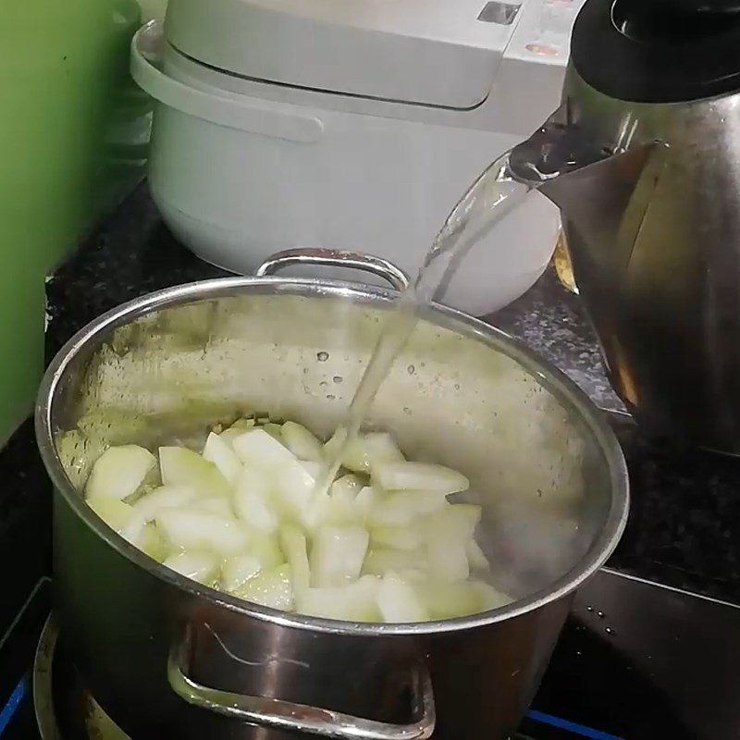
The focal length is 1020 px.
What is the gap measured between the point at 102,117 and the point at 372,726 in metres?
0.55

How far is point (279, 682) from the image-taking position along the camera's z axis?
0.46 metres

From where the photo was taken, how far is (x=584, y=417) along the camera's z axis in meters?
0.62

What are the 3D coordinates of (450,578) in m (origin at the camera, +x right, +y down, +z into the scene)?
(0.05, 0.14, 0.67)

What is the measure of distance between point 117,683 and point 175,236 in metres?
0.40

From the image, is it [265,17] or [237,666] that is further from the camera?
[265,17]

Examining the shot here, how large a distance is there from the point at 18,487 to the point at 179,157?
267mm

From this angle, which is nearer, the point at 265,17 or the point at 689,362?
the point at 689,362

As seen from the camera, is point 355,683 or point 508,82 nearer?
point 355,683

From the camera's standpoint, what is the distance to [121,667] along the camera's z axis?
1.64ft

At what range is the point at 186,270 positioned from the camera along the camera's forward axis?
31.9 inches

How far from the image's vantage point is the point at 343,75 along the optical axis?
671 millimetres

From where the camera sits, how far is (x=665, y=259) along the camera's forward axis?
48 centimetres

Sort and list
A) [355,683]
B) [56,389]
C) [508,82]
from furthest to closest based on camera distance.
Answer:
[508,82], [56,389], [355,683]

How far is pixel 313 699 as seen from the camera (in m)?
0.47

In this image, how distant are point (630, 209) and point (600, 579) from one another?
35 centimetres

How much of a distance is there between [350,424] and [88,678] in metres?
0.26

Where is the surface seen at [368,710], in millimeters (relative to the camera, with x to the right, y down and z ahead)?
(-1, 160, 479)

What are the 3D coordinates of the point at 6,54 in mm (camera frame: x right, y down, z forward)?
(-223, -194, 626)

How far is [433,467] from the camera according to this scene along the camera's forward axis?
73 cm

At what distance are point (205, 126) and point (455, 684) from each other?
0.42 meters

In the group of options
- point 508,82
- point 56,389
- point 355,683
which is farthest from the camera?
point 508,82

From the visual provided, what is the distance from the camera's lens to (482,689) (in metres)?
0.50
